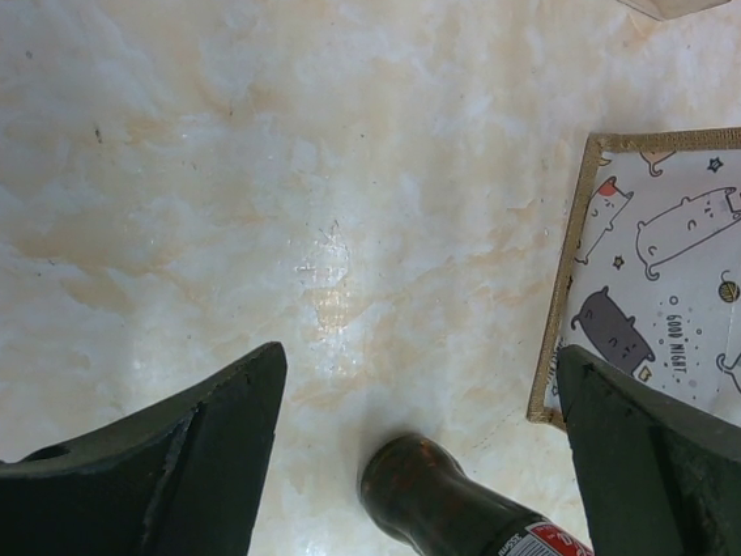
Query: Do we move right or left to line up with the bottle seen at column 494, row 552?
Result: right
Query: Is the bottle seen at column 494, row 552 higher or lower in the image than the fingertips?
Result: lower
